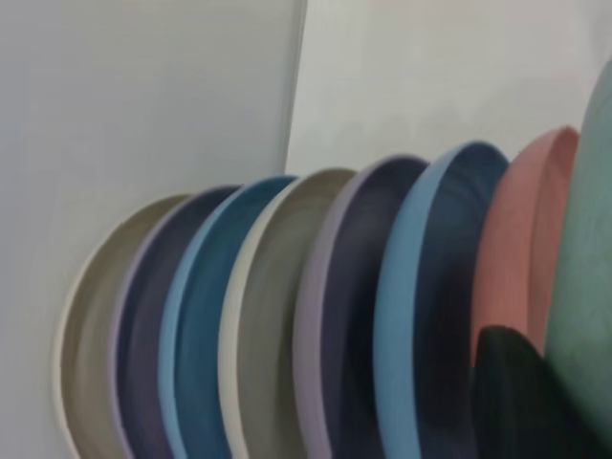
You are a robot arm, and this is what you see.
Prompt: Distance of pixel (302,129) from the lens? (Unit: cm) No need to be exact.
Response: 52 cm

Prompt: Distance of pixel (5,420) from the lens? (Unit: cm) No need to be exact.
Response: 39 cm

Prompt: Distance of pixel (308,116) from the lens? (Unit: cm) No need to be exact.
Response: 52 cm

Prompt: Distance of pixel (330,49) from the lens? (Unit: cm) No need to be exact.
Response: 52 cm

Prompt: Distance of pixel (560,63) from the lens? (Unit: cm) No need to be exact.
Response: 41 cm

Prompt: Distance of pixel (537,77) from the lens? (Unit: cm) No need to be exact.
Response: 41 cm

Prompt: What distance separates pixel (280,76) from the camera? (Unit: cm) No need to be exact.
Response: 57 cm

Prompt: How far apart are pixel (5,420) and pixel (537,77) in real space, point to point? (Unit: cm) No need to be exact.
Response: 43 cm

